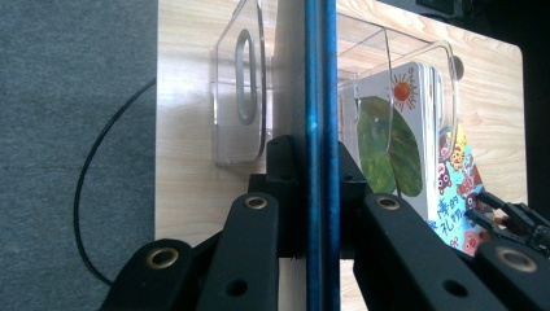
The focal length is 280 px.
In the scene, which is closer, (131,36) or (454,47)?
(454,47)

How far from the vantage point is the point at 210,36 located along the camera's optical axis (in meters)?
0.348

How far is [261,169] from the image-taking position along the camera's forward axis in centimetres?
37.0

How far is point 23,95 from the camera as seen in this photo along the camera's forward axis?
773 millimetres

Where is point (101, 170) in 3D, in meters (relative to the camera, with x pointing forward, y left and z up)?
(0.843, 0.521, -0.045)

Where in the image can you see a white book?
[396, 130]

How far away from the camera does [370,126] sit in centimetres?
37.3

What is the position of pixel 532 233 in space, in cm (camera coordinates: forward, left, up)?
(47.6, -43.8, -13.3)

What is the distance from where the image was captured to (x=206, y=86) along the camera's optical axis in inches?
13.55

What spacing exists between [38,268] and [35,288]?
0.052 metres

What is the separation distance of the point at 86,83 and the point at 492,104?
42.04 inches

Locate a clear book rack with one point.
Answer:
(239,96)

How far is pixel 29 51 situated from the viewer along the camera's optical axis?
2.567 feet

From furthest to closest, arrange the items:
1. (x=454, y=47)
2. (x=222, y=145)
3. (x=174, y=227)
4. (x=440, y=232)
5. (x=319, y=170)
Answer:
1. (x=454, y=47)
2. (x=440, y=232)
3. (x=222, y=145)
4. (x=174, y=227)
5. (x=319, y=170)

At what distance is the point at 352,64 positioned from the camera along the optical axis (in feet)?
1.428

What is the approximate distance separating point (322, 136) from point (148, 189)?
0.926m

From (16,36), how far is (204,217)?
0.862m

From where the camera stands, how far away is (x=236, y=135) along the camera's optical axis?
353 mm

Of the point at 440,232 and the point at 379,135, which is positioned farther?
the point at 440,232
